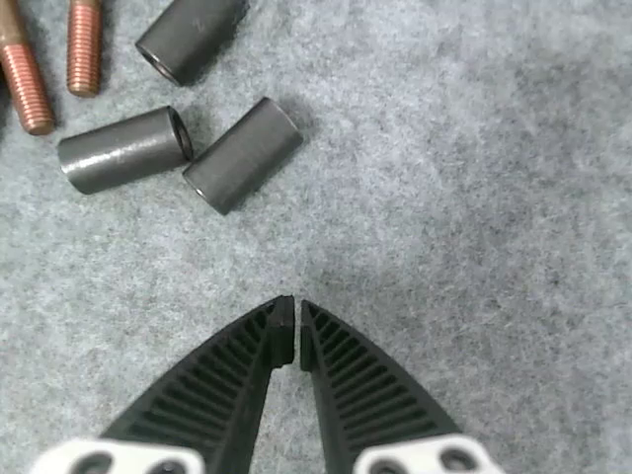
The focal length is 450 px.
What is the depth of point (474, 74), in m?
0.143
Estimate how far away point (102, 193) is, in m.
0.142
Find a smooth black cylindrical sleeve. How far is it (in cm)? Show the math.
Pixel: (143, 145)
Edge pixels: (116, 123), (134, 180)
Apparent size = sqrt((134 - 116)**2 + (180 - 123)**2) = 60 px
Real size ~ 1.7 cm
Depth = focal length * real size / apparent size = 450 * 1.7 / 60 = 12.8 cm
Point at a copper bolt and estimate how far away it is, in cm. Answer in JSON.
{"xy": [84, 19], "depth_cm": 13.9}
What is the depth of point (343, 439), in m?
0.082
